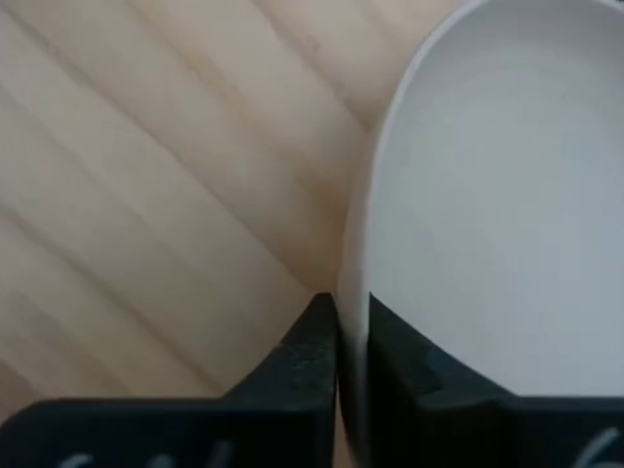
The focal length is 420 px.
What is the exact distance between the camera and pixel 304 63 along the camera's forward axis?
5.42 inches

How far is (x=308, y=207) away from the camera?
0.435ft

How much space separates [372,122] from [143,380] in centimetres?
10.6

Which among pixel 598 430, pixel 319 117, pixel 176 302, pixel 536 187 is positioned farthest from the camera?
pixel 536 187

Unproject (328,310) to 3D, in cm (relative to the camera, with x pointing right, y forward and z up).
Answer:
(0.4, 9.3, -1.7)

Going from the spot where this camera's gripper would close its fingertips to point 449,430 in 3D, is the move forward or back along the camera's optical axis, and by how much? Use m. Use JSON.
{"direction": "back", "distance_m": 0.059}

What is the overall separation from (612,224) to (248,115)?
157 mm

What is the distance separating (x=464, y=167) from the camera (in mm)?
152

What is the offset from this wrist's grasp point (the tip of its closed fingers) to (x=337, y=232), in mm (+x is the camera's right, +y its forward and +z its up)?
(-1, 26, 20)

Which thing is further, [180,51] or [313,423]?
[180,51]

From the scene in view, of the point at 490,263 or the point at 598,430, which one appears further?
the point at 490,263

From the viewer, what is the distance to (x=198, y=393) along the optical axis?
0.115m

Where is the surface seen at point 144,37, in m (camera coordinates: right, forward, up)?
(-0.049, 0.121, 0.057)

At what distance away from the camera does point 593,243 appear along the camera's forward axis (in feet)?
0.567

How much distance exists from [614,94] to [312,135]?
13.1 cm

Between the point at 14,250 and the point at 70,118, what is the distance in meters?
0.037

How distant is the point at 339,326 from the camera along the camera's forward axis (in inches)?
3.55

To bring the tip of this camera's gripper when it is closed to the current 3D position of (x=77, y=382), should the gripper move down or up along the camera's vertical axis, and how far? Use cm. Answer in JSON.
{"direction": "down", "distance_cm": 1.9}

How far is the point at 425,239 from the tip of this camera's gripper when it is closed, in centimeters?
4.9

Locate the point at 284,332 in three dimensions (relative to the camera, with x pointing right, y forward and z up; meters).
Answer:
(-0.008, 0.126, -0.029)

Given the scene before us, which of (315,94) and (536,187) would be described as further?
(536,187)

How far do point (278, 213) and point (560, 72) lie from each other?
0.412 feet

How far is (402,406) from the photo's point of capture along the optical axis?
0.066 m

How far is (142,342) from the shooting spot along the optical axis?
11.2cm

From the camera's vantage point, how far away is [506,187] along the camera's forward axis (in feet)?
0.523

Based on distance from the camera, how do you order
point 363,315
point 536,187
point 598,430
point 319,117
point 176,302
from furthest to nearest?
point 536,187 > point 319,117 > point 176,302 > point 363,315 > point 598,430

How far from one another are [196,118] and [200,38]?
0.084 ft
